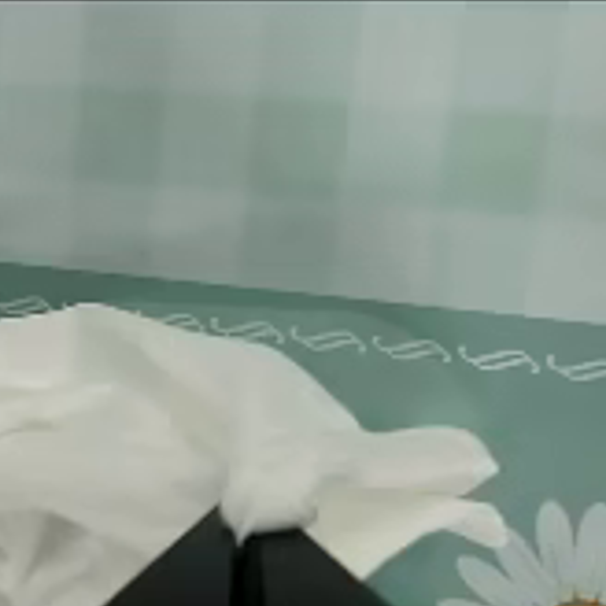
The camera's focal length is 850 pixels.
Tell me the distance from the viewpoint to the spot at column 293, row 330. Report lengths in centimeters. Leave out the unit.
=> 37.2
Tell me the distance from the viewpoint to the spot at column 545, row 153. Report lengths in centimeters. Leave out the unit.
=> 35.2
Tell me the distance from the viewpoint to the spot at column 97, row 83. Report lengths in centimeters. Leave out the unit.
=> 37.5
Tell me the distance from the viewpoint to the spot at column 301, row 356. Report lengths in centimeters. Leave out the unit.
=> 37.3
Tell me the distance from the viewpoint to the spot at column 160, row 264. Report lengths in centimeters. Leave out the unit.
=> 37.9
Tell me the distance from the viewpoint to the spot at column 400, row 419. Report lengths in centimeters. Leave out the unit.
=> 36.9
